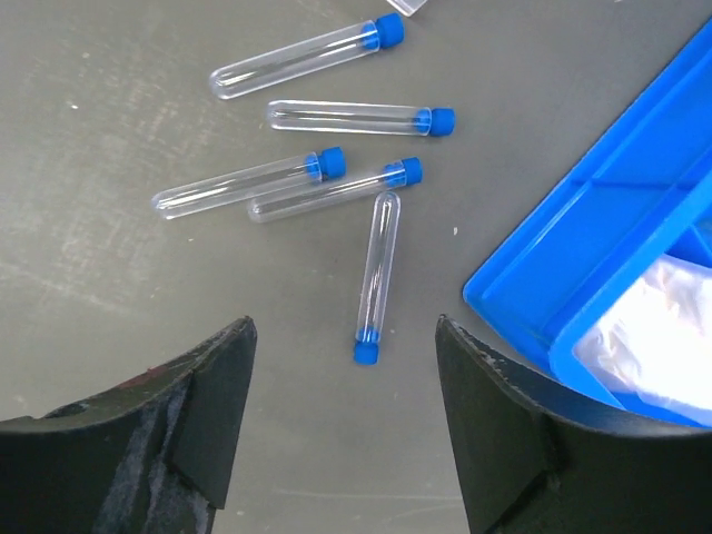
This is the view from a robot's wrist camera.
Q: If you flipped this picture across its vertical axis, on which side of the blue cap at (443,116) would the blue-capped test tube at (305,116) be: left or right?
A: right
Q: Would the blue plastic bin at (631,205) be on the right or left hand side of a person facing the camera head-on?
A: left
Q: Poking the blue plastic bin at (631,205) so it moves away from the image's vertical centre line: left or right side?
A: left
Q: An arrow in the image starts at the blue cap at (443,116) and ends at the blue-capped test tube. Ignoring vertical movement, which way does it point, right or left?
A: left
